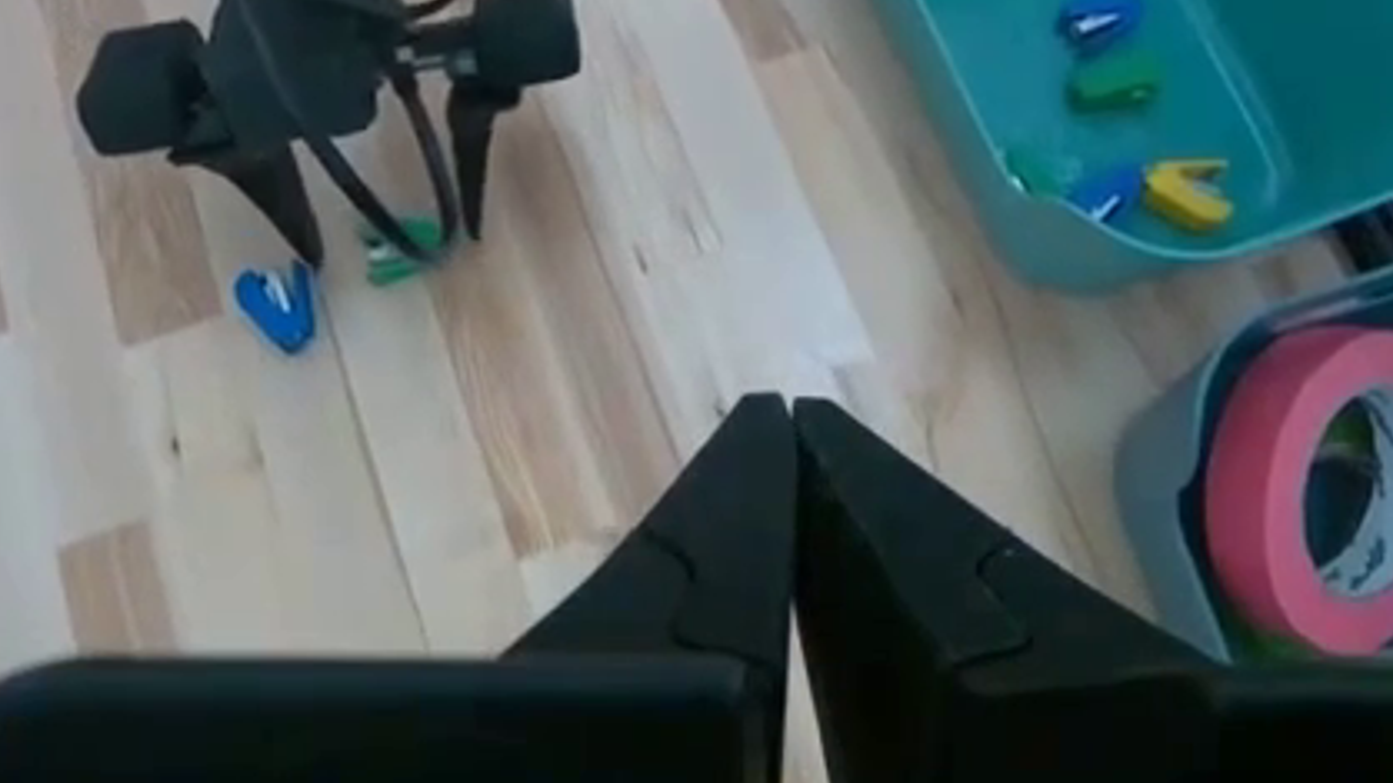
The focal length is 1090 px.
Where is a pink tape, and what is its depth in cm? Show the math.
Position in the image: (1341, 604)
Edge pixels: (1299, 638), (1376, 331)
Size in pixels = sqrt((1376 - 1299)^2 + (638 - 331)^2) = 317 px
Real size: about 11.4 cm
Depth = focal length * real size / size in pixels = 1090 * 11.4 / 317 = 39.2 cm
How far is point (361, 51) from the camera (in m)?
0.353
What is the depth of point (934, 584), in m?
0.067
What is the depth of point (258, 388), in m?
0.467
